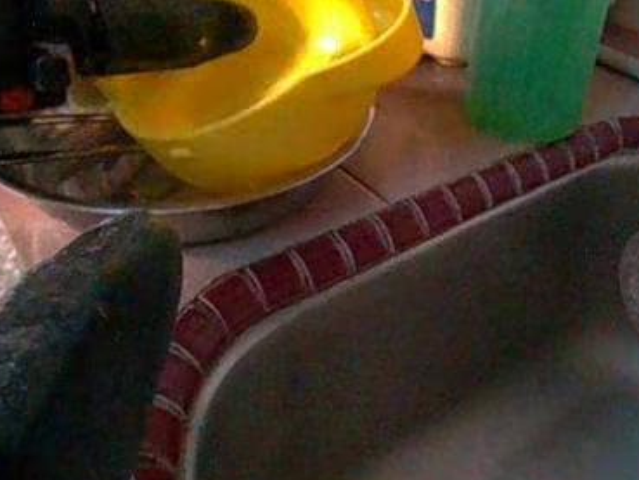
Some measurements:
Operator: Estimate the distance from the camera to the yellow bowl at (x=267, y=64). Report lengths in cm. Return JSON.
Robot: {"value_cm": 30.7}
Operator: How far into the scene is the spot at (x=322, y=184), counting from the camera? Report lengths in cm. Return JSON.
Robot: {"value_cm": 29.8}
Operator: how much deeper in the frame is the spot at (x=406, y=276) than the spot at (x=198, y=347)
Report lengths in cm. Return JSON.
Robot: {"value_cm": 5.7}
